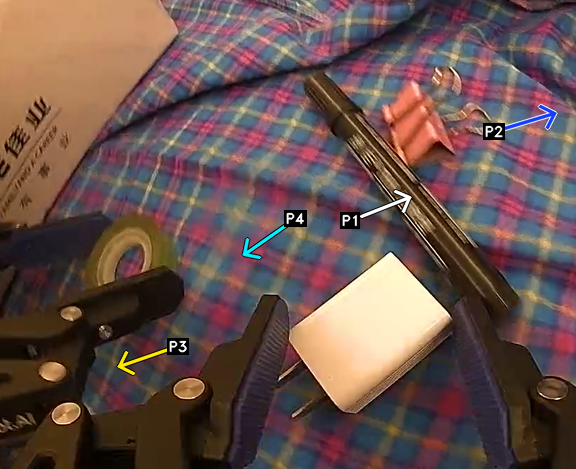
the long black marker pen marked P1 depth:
14 cm
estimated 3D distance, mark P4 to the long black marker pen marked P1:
7 cm
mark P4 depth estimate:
17 cm
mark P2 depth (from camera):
14 cm
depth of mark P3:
17 cm
